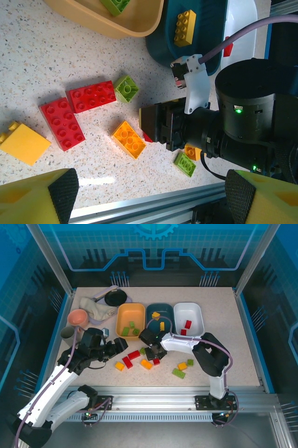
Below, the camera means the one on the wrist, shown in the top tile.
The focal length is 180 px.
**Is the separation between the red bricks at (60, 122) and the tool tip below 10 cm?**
No.

